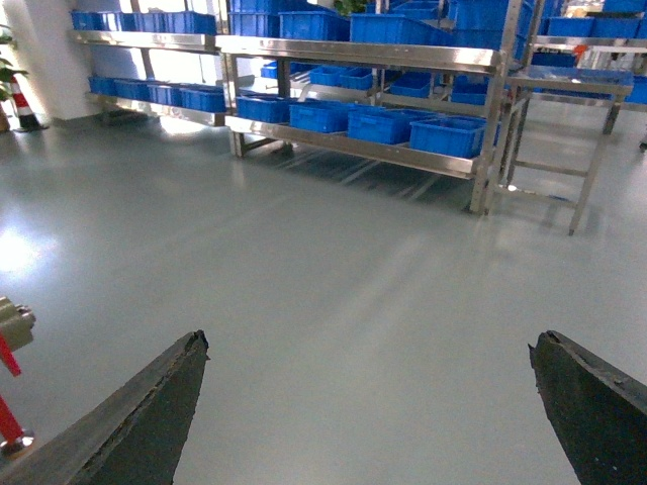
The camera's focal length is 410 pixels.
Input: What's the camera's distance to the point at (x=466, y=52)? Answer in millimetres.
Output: Approximately 1940mm.
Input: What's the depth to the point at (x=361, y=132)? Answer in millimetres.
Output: Roughly 2514mm.
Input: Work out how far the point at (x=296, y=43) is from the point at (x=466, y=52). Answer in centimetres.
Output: 102.7cm
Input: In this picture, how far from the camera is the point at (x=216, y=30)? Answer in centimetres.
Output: Maybe 289.5cm.
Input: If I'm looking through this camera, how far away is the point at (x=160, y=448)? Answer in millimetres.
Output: Looks like 78mm.
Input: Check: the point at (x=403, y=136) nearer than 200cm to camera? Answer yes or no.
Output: No
